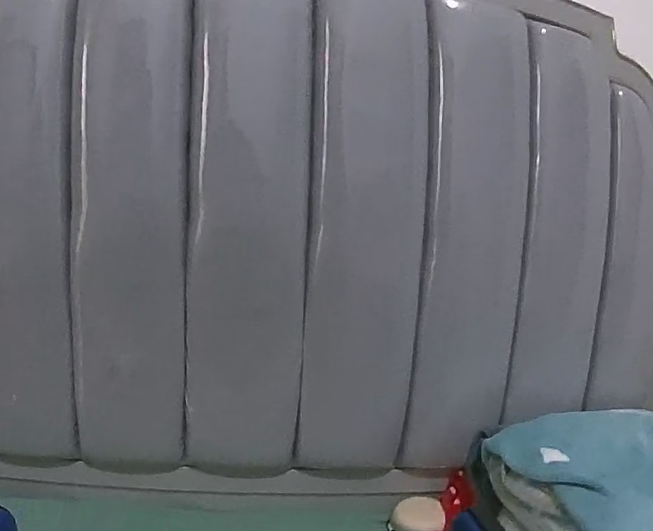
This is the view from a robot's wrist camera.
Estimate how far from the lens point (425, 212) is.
72 cm
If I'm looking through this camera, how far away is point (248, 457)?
71 cm
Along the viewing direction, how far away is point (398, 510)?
72 cm
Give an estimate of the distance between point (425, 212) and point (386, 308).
15 cm
